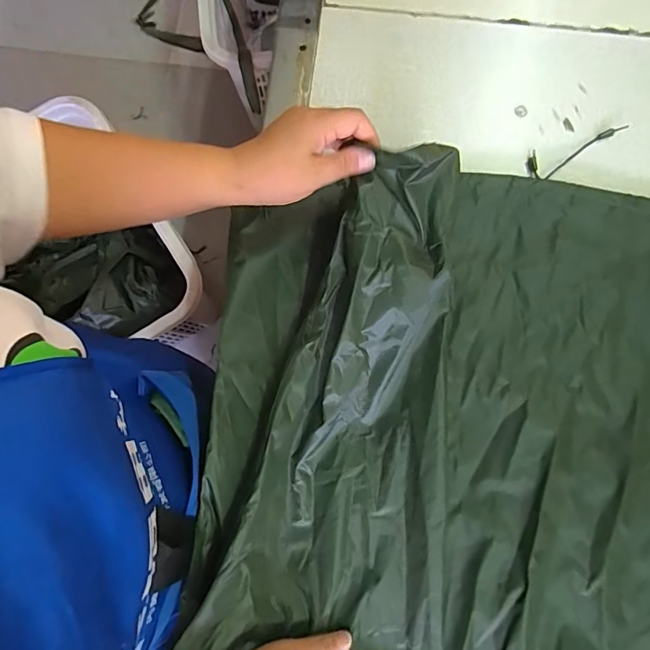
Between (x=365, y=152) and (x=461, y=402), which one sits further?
(x=461, y=402)

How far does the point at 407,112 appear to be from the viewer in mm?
509

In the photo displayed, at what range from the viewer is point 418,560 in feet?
1.333

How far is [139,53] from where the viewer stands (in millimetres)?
1457

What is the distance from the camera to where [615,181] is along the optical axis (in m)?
0.489

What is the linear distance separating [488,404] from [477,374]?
1.22 inches

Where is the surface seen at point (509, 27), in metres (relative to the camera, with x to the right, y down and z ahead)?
(0.218, -0.351, 0.521)

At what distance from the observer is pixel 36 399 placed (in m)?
0.187

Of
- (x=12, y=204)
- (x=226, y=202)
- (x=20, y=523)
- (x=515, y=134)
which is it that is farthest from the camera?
(x=515, y=134)

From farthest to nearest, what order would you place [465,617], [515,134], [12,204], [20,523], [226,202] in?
[515,134] → [465,617] → [226,202] → [12,204] → [20,523]

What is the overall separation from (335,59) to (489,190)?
9.31 inches

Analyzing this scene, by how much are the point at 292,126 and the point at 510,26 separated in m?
0.365

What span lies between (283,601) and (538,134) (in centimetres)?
56.2

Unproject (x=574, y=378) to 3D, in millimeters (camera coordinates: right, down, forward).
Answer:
(249, 54, 441)

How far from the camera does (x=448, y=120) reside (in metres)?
0.505

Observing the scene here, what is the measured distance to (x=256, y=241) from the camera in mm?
434

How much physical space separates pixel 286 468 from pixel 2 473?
284mm

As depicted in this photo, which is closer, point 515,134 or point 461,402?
point 461,402

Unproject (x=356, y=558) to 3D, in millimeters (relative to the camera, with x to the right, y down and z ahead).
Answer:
(31, 224, 424)

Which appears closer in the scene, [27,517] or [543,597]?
[27,517]

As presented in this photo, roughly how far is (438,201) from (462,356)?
158 mm

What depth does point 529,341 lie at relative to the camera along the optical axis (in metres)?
0.447

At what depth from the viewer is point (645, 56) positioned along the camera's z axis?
1.707ft
